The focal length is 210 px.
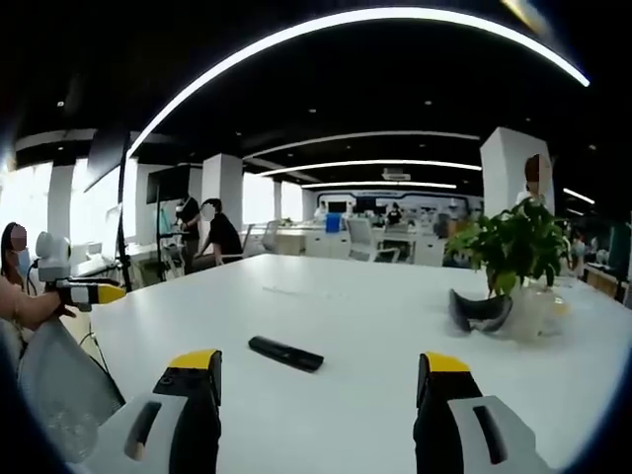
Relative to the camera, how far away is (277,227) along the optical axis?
3.136m

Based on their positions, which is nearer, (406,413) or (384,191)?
(406,413)

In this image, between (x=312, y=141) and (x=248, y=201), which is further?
(x=248, y=201)

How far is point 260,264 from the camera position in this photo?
1100 millimetres

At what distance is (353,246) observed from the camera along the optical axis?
2.424 metres

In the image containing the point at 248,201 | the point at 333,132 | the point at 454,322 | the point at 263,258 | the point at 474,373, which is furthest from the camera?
the point at 248,201

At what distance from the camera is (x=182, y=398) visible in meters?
0.053

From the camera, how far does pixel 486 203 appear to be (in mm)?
2540

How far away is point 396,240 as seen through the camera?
2777 mm

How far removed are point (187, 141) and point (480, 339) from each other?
439.6 centimetres

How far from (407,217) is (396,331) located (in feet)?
17.351

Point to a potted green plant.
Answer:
(515, 252)

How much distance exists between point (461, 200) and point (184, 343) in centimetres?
629.3

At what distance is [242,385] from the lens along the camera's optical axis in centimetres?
25.9

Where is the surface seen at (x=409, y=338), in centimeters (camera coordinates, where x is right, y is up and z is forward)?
(19.4, -17.8, 38.6)

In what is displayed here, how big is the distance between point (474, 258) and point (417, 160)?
4.608 metres

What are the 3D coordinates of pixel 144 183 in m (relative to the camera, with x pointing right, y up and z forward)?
(-3.454, 1.421, 2.924)

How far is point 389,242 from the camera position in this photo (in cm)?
293.3
